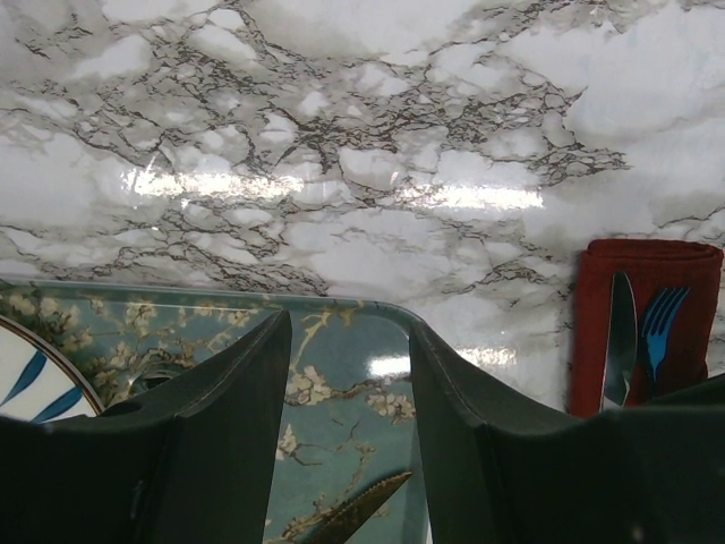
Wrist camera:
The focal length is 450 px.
Only counting the approach direction, the blue fork is forward of the fingertip plane by 3.0 in.
The left/right displacement of the blue fork relative to the tool tip is 7.5 in to the right.
The distance separating the thin edge-on blade located at (348, 518) from the fingertips is 7.3 in.
